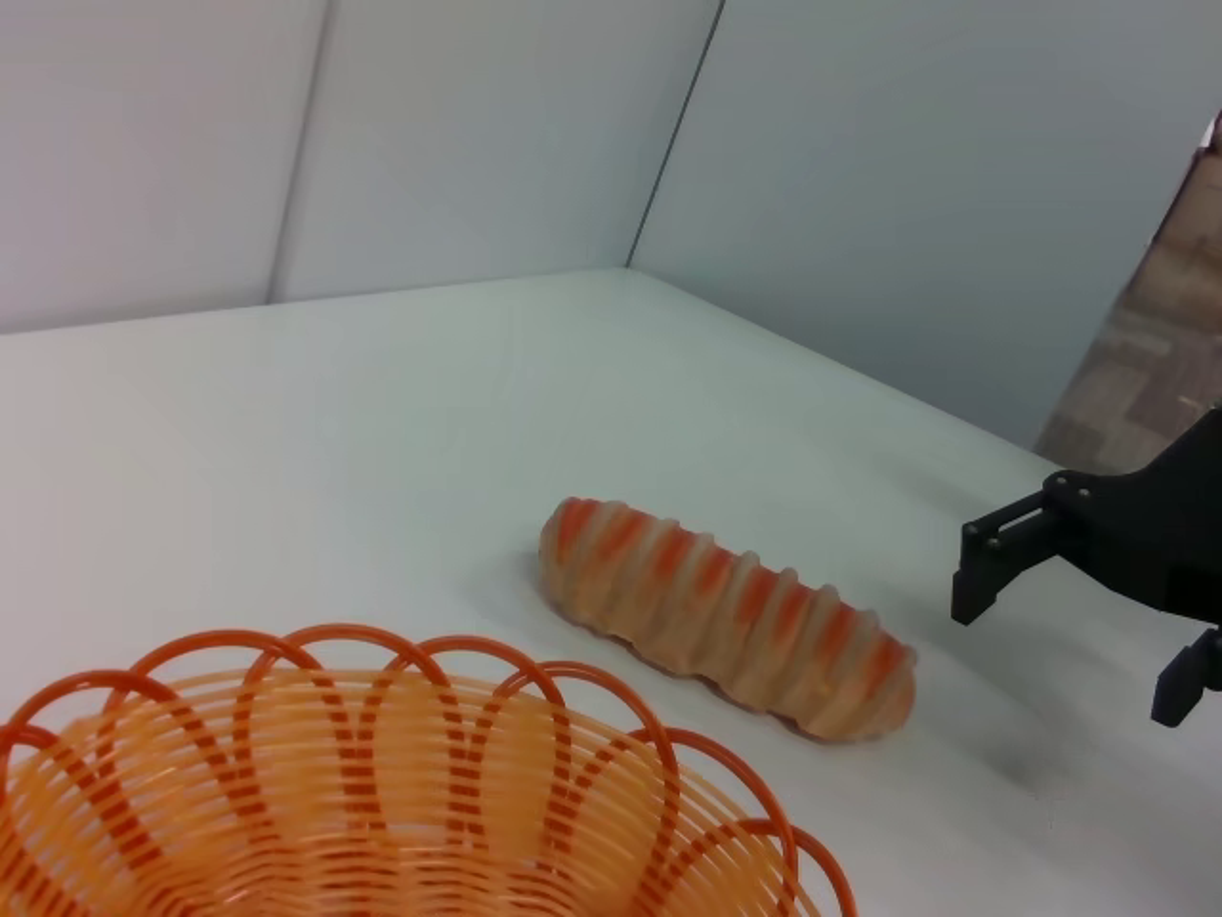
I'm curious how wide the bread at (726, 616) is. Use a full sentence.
The width of the bread at (726, 616) is 0.046 metres.
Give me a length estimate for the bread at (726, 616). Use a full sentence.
The longest visible dimension of the bread at (726, 616) is 0.135 metres.
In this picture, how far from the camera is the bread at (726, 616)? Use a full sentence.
The bread at (726, 616) sits 0.377 metres from the camera.
